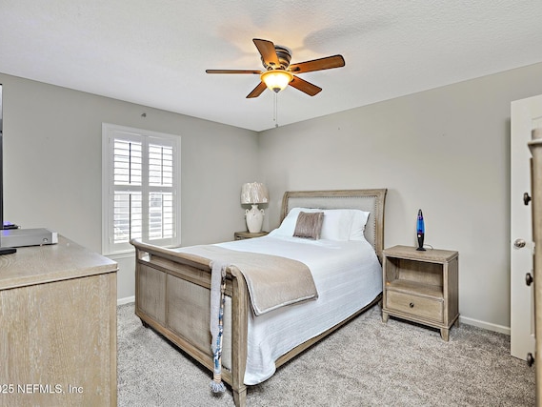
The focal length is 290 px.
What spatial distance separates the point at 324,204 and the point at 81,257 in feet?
10.6

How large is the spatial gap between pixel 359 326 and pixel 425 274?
948 mm

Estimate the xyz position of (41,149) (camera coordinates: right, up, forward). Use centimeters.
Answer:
(-236, 56, 313)

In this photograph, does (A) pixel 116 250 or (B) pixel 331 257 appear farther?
(A) pixel 116 250

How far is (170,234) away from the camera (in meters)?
4.09

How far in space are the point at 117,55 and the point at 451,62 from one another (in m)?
2.87

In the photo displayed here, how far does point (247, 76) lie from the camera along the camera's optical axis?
288 cm

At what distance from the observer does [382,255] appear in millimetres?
3137

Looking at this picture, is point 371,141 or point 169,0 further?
point 371,141

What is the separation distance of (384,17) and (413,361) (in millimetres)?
2521

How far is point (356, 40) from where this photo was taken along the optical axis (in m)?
2.21

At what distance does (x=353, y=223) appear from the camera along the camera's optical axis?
11.6 ft

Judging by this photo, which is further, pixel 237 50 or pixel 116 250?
pixel 116 250

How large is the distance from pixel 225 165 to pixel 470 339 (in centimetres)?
378

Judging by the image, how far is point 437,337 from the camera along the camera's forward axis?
8.57 feet

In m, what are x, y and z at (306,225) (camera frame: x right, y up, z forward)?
(0.45, -0.28, 3.66)

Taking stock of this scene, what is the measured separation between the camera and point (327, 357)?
7.57 feet

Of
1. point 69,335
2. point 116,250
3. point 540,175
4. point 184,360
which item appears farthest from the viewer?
point 116,250

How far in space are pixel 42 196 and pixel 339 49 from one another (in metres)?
3.25

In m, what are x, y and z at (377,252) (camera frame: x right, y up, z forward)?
(1.27, -0.58, 3.42)

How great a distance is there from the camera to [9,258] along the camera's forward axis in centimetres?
121

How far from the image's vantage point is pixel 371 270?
3.13 metres

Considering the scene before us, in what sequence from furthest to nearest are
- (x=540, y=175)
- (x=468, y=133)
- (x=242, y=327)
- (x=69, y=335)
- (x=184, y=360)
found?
(x=468, y=133) → (x=184, y=360) → (x=242, y=327) → (x=69, y=335) → (x=540, y=175)
